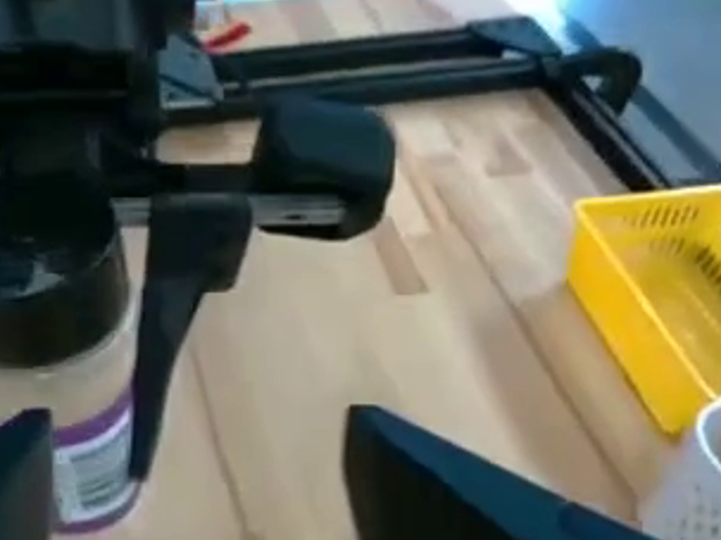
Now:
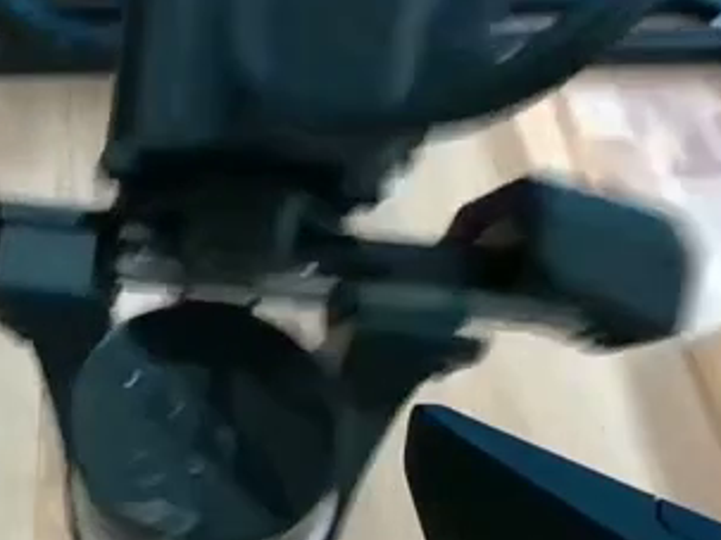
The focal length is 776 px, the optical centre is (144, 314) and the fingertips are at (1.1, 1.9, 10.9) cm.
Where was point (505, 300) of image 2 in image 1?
[276, 197]
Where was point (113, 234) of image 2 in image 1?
out of view
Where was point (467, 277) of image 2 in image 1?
[254, 183]
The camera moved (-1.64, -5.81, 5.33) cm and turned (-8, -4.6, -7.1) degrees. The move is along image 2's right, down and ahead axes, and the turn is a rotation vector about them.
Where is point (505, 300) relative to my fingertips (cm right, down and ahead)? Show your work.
Same point in image 1: (276, 197)
Lens distortion: small
Without the rotation = (276, 197) rotated by (8, 4.6, 7.1) degrees = (367, 102)
Disparity in y = 102 - 300 = -198 px
Pixels from centre = 102 - 314 = -212 px
Depth = (focal length * move down - pixels from centre * move ahead) / disparity = (776 * (-5.81) - (-212) * 5.33) / (-198) = (-4508.56 - (-1129.96)) / (-198) = -3378.6 / (-198) = 17.1 cm
Right of the camera = (x - centre x) * depth / focal length = (505 - 144) * 17.1 / 776 = 8.0 cm
Down from the camera = (y - centre y) * depth / focal length = (300 - 314) * 17.1 / 776 = -0.3 cm
Offset = (right, down, depth) - fingertips = (8.0, -0.3, 17.1) - (1.1, 1.9, 10.9) = (6.9, -2.2, 6.2) cm
Would the fingertips close on that exact spot? no
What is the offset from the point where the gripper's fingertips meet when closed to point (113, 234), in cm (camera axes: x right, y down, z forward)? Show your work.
Same point in image 1: out of view, so can't triangulate
Depth by eye ~ 17.1 cm
Right of the camera = (x - centre x) * depth / focal length = (113 - 144) * 17.1 / 776 = -0.7 cm
Down from the camera = (y - centre y) * depth / focal length = (234 - 314) * 17.1 / 776 = -1.8 cm
Offset = (right, down, depth) - fingertips = (-0.7, -1.8, 17.1) - (1.1, 1.9, 10.9) = (-1.8, -3.7, 6.2) cm
Would the fingertips close on that exact spot? no
